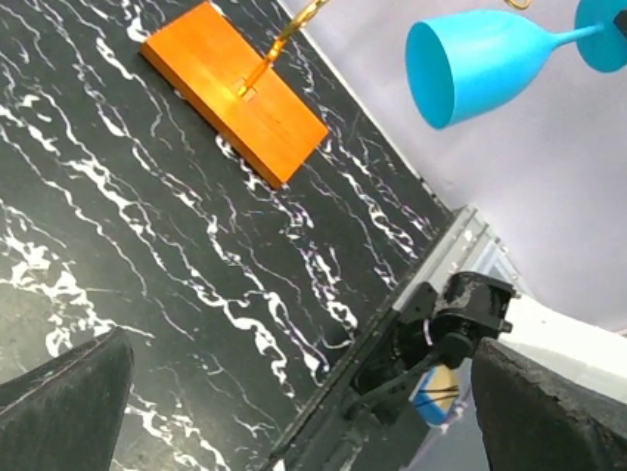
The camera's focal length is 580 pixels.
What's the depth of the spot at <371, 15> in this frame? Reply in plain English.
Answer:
It's roughly 0.796 m from the lens.
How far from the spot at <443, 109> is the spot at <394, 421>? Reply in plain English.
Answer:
My estimate is 0.355 m.
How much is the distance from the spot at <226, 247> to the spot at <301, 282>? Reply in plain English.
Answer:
Looks like 0.096 m.
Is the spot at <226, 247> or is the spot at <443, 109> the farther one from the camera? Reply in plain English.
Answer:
I think the spot at <226, 247>.
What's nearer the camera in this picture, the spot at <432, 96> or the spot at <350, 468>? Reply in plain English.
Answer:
The spot at <432, 96> is closer to the camera.
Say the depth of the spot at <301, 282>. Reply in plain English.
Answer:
The depth is 0.640 m.
